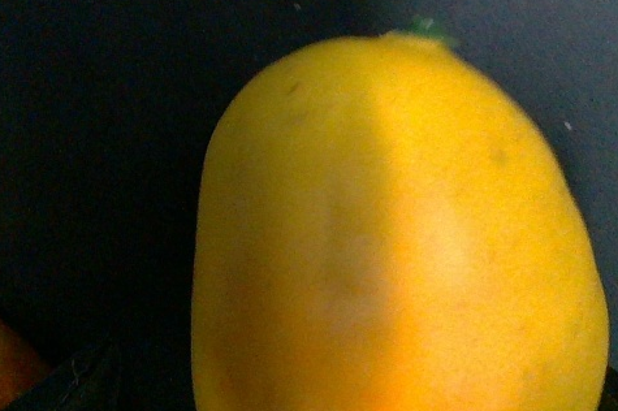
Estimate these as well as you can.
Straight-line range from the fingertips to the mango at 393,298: 1.7 inches.
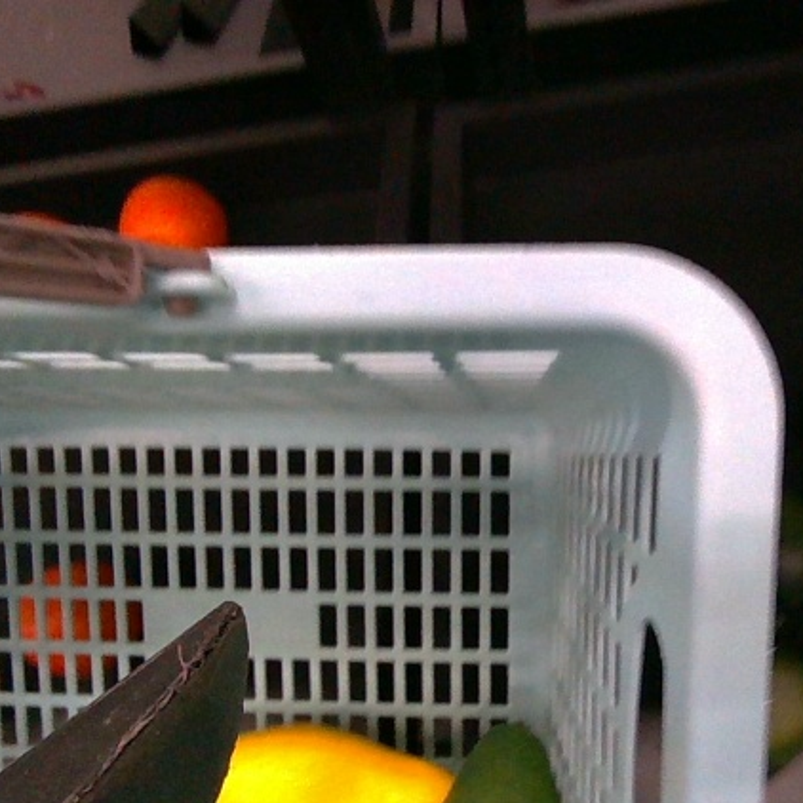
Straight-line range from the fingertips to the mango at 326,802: 10.4 inches.
